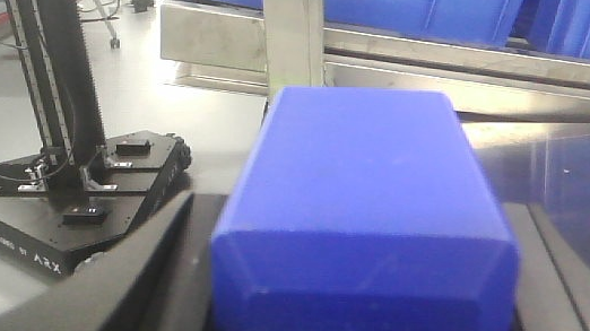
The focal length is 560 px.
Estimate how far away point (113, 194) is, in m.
1.55
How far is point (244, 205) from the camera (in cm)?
8.0
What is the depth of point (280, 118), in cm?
11.8
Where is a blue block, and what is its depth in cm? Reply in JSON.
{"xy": [363, 232], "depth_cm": 7.2}
